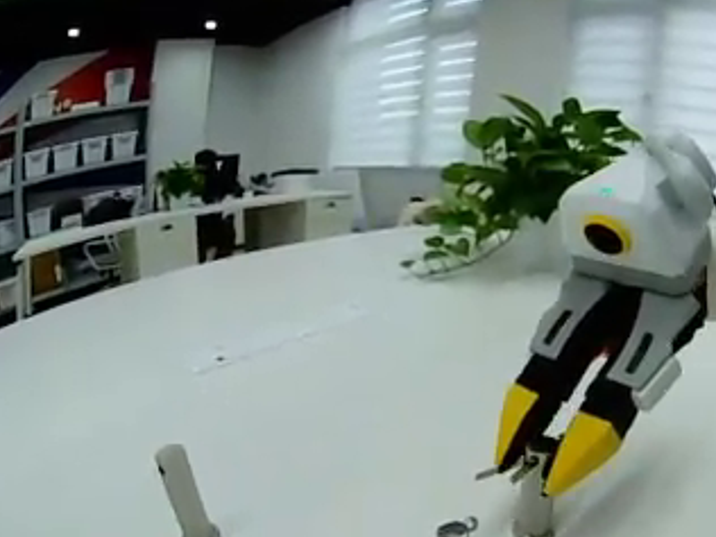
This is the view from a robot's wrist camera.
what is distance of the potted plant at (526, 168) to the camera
84.3 centimeters

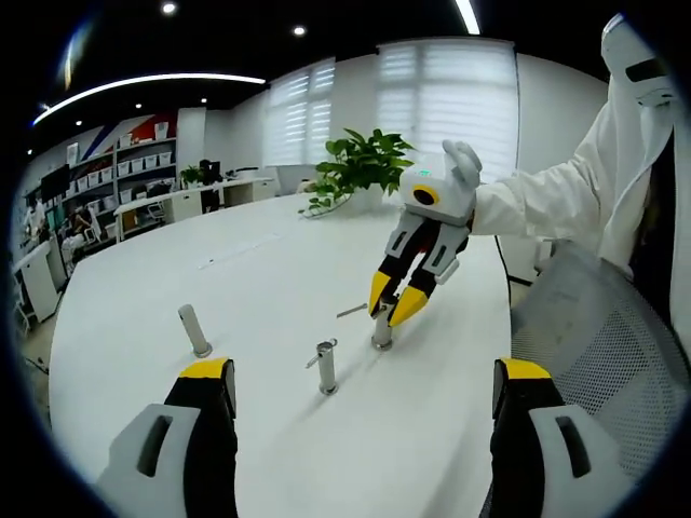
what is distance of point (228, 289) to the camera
34.9 centimeters

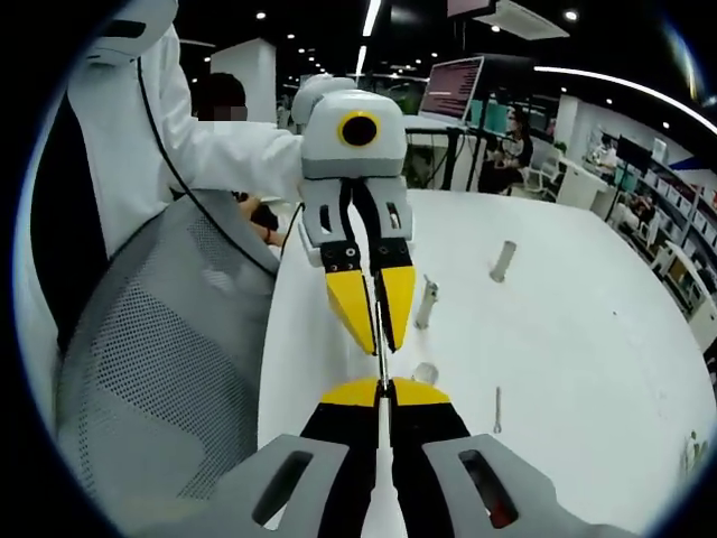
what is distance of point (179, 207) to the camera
20.1 centimeters

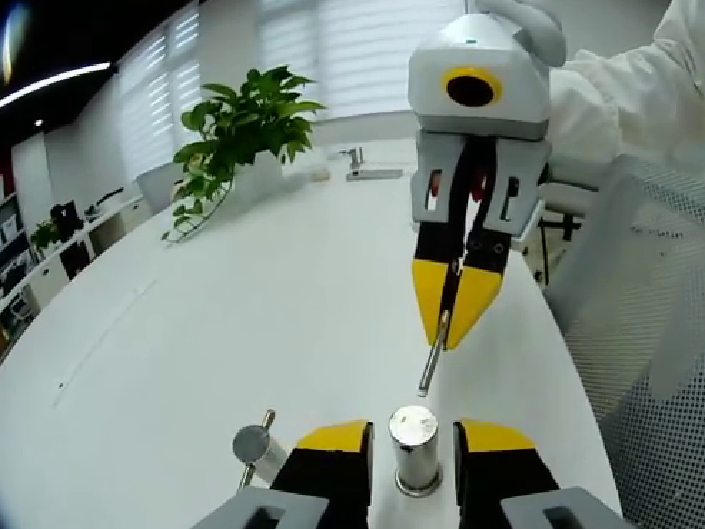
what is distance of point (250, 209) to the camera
71.4 centimeters

